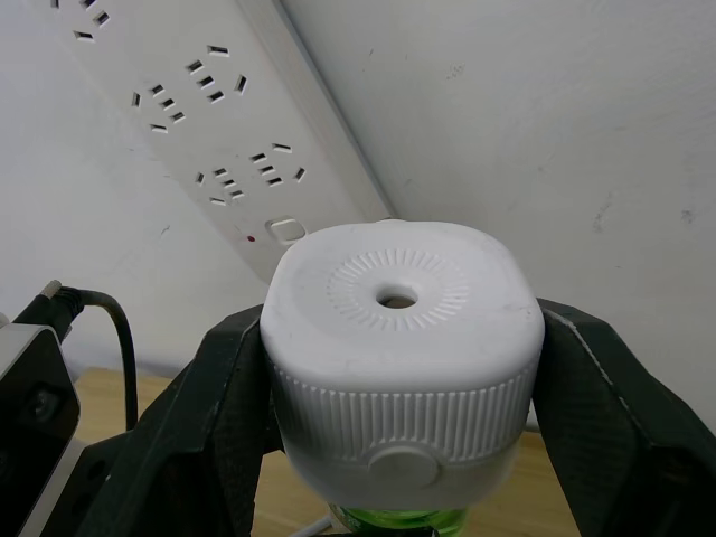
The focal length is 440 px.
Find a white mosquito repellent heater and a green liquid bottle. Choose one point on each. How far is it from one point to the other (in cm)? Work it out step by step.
White mosquito repellent heater: at (404, 327), depth ≈ 7.8 cm
Green liquid bottle: at (394, 519), depth ≈ 9.1 cm
Difference in the image plane ≈ 4.2 cm
Depth difference = 9.1 - 7.8 = 1.3 cm
Distance = √(difference in the image plane² + depth difference²) = √(4.2² + 1.3²) = 4.4 cm
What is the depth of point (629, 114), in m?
0.15
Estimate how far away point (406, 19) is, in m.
0.15
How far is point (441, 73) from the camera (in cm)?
16.2
